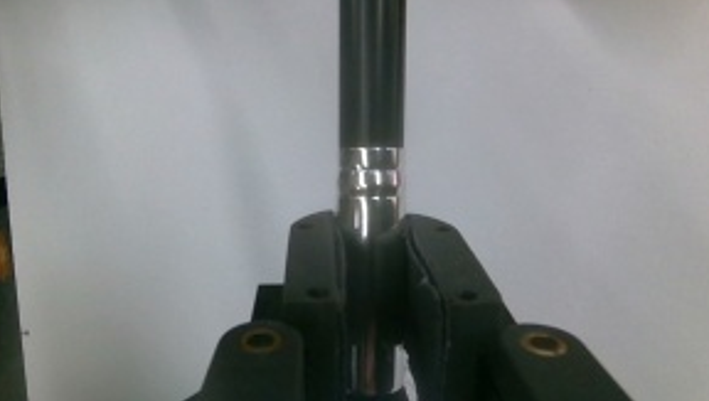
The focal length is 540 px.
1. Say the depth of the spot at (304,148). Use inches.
Around 9.6 inches.
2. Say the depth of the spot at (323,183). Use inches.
Around 9.3 inches.
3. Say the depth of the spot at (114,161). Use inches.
Around 9.6 inches.
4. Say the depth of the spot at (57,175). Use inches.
Around 9.5 inches.
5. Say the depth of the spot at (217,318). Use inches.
Around 8.3 inches.
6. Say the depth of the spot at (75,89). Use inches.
Around 10.3 inches.
